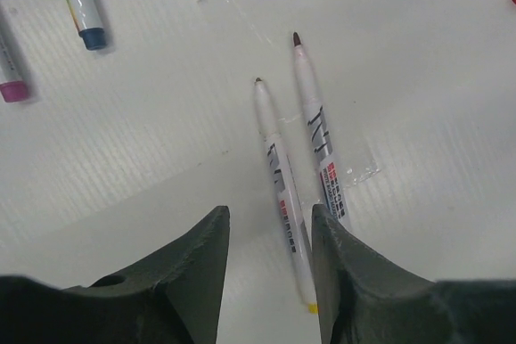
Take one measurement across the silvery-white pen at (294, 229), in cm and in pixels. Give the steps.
Actual size ~ 13.3 cm
Edges: (258, 78), (315, 313)
Size in pixels = sqrt((315 - 258)**2 + (313 - 78)**2) = 242 px
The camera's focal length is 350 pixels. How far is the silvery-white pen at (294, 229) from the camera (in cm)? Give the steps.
Depth = focal length * actual size / size in pixels = 350 * 13.3 / 242 = 19.2 cm
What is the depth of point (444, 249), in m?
0.205
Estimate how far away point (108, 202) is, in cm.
17.3
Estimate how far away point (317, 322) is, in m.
0.199
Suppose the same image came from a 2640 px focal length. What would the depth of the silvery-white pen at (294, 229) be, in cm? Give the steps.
Depth = focal length * actual size / size in pixels = 2640 * 13.3 / 242 = 145.1 cm
